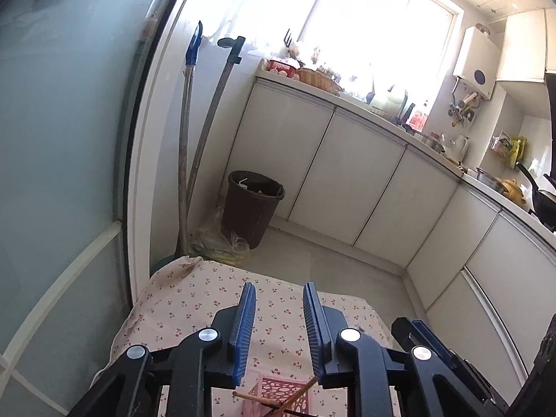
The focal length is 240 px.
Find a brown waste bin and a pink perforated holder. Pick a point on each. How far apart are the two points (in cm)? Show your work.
Brown waste bin: pixel (249, 210), depth ~ 96.7 cm
Pink perforated holder: pixel (269, 386), depth ~ 28.8 cm
Gap in the image plane ~ 32.6 cm
Depth gap = 96.7 - 28.8 = 67.9 cm
Total distance = sqrt(gap in the image plane**2 + depth gap**2) = sqrt(32.6**2 + 67.9**2) = 75.3 cm
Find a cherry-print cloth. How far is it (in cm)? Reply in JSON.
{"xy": [180, 301], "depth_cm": 44.0}
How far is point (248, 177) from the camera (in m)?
1.106
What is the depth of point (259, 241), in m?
1.138
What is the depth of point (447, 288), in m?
0.915
